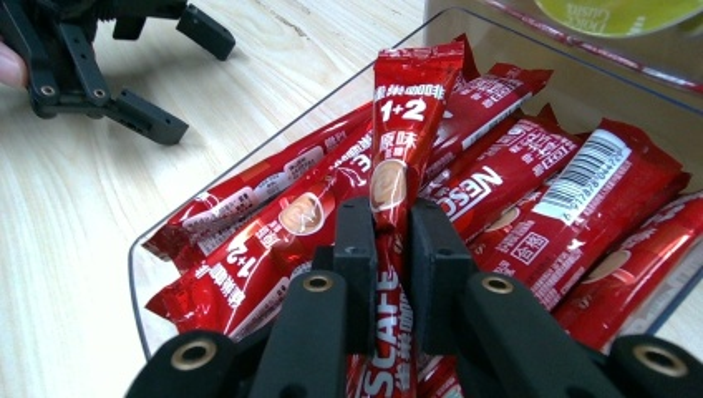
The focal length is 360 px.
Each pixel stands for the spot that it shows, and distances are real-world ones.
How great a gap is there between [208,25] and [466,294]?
28.5cm

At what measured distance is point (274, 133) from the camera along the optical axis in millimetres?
242

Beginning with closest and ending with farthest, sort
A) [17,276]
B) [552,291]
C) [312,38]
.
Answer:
[552,291], [17,276], [312,38]

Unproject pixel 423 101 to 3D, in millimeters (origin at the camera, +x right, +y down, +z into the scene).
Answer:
(18, -24, 91)

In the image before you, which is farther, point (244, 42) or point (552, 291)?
point (244, 42)

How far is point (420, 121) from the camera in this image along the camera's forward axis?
8.8cm

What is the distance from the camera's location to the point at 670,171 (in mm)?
105

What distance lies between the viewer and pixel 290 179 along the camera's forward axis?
13.1cm

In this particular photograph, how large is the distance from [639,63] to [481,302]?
8.3cm

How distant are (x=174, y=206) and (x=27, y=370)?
9.8 centimetres

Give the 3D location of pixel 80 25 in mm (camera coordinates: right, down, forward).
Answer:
(-158, -101, 210)

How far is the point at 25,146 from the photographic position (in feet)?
0.83

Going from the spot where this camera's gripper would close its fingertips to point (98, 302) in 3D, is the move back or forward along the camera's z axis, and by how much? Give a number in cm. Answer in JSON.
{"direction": "forward", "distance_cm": 6.7}

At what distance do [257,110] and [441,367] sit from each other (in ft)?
0.74

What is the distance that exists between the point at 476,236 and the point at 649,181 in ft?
0.16

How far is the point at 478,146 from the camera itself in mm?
125

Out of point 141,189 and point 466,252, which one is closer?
point 466,252

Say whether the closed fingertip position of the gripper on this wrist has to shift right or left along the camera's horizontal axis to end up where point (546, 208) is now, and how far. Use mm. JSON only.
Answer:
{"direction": "right", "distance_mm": 47}

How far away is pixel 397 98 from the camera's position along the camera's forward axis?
93 mm

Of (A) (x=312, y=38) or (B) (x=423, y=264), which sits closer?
(B) (x=423, y=264)

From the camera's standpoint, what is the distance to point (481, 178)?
0.12 meters

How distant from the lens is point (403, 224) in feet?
0.28

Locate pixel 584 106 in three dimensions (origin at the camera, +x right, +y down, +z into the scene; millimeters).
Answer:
(79, -31, 121)

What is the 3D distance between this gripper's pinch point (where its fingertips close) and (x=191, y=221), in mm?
61

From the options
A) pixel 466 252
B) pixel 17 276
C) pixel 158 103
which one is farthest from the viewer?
pixel 158 103

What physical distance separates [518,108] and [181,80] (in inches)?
10.14

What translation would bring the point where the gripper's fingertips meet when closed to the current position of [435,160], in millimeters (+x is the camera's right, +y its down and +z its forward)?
(19, -20, 9)
